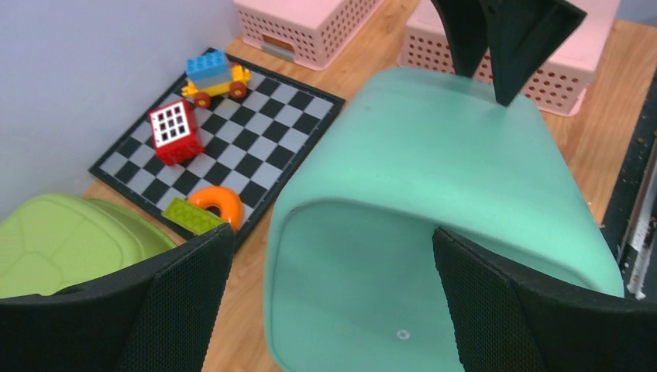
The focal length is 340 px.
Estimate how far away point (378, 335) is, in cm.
19.4
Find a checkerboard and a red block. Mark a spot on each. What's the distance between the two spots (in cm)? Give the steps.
Checkerboard: pixel (261, 129), depth ≈ 54.0 cm
Red block: pixel (177, 139), depth ≈ 51.2 cm
Difference across the image ≈ 12.6 cm
Depth difference = 54.0 − 51.2 = 2.8 cm
Distance = √(difference across the image² + depth difference²) = √(12.6² + 2.8²) = 12.9 cm
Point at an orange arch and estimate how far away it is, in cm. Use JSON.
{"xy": [215, 197], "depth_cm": 47.6}
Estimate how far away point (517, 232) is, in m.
0.143
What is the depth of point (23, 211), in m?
0.457
